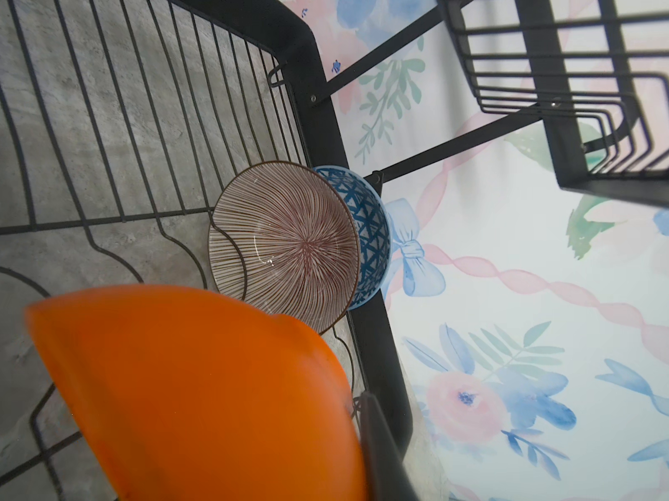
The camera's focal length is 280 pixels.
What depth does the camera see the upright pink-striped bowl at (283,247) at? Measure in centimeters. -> I'd estimate 23.3 cm.
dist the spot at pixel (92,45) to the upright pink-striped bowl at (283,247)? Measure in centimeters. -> Roughly 17.1 cm in a straight line.
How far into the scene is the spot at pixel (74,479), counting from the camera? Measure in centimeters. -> 13.9 cm, roughly.
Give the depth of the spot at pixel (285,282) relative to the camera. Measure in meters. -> Somewhere near 0.230 m.
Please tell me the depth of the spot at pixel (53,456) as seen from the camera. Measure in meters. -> I'd say 0.135 m.
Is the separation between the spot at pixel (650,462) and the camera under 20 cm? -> No
